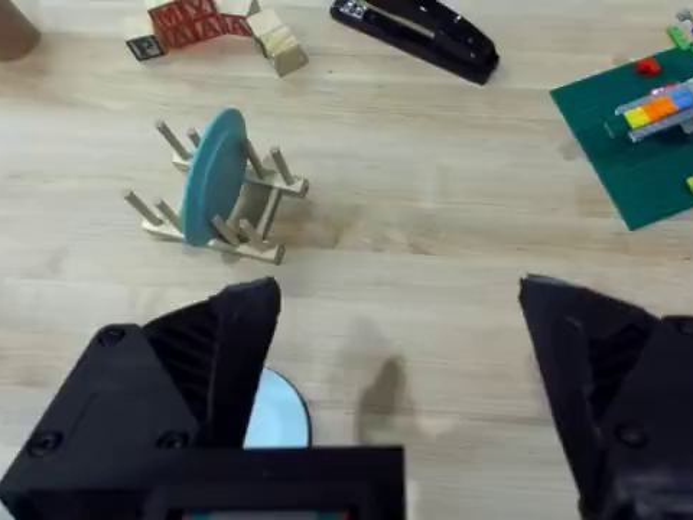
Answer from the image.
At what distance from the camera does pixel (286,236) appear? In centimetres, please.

48.3 cm.

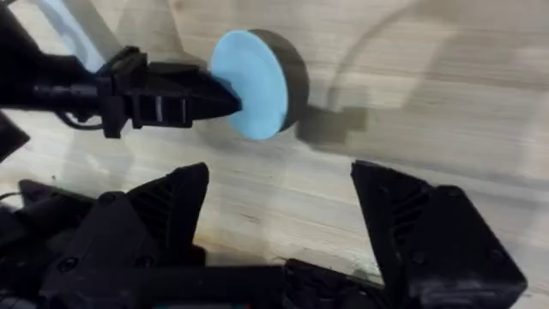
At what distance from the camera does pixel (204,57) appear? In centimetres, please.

36.2 cm.

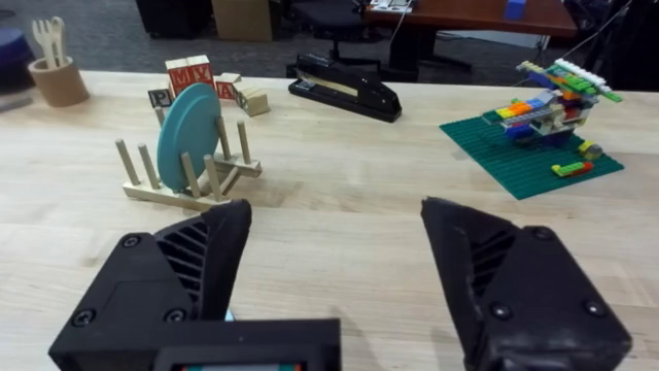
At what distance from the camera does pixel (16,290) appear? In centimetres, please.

32.7 cm.

